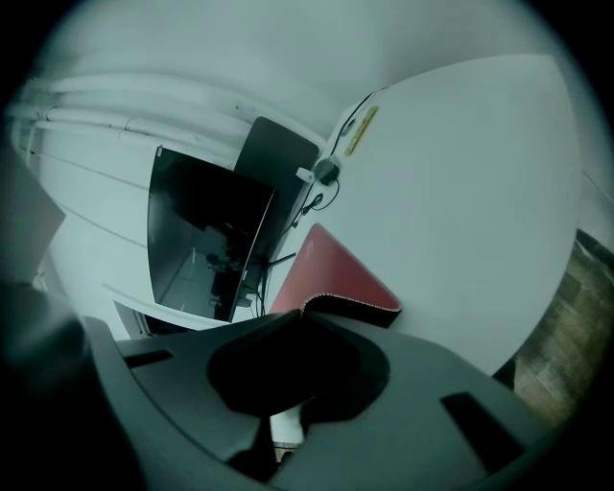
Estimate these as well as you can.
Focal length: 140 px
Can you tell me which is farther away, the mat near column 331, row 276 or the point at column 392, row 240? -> the mat near column 331, row 276
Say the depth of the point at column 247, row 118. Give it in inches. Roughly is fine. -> 16 in
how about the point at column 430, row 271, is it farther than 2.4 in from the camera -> yes
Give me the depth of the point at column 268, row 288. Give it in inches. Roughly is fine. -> 22 in
